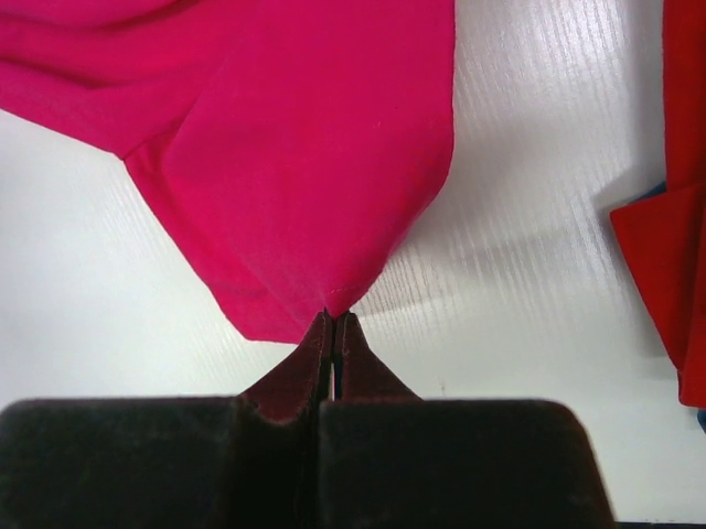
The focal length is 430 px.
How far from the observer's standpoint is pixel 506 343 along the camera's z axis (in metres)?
0.199

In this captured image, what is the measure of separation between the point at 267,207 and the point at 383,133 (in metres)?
0.065

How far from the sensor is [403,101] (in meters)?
0.168

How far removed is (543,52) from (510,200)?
0.056 m

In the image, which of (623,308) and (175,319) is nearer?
(623,308)

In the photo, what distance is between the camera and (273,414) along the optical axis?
0.225ft

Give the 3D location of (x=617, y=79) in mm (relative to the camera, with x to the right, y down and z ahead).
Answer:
(94, -68, 155)

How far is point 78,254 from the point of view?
10.61 inches

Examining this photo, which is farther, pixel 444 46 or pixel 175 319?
pixel 175 319

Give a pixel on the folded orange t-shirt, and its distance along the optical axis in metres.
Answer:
(673, 266), 0.145 metres

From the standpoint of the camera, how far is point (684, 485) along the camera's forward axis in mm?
194

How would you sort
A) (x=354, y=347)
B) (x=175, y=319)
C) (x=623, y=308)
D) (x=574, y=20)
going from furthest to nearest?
(x=175, y=319) > (x=623, y=308) > (x=574, y=20) > (x=354, y=347)

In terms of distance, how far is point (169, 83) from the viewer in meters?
0.202

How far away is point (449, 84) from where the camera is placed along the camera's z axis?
164mm

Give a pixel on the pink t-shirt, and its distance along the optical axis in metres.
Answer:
[299, 144], 0.188 metres

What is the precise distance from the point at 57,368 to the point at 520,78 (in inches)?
13.79

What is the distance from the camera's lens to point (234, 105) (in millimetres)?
186

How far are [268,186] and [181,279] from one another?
90 mm

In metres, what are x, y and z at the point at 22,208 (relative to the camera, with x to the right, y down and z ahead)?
(-0.213, -0.037, 0.273)
